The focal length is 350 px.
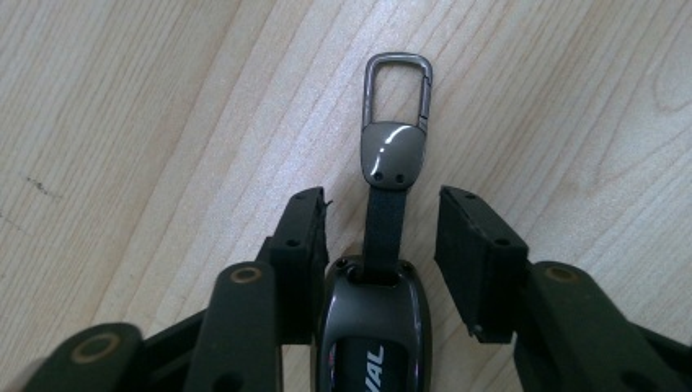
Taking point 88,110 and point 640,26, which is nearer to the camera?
point 640,26

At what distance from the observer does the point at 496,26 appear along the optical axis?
108 mm

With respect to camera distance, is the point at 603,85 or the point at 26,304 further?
the point at 26,304

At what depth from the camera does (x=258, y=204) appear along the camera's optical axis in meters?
0.128

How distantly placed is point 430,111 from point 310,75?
0.041m

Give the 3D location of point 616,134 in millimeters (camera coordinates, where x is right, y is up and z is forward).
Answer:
(86, 19, 110)

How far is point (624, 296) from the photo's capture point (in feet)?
0.390

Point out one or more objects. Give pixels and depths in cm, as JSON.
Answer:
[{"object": "metal clasp", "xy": [395, 123], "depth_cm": 10.9}, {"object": "dark key fob", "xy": [371, 335], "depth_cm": 11.1}]

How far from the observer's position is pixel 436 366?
0.429 ft

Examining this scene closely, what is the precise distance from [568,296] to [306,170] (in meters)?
0.085

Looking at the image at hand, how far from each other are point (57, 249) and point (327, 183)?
0.370 feet

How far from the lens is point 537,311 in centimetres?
6.3

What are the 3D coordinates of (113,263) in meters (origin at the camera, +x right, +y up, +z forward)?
(-0.091, -0.027, 0.139)

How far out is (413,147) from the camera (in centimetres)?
10.9

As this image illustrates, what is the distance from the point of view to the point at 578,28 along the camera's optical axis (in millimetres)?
106

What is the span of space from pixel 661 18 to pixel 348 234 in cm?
11.5

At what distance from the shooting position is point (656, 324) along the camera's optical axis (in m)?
0.119

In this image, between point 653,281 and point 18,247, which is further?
point 18,247
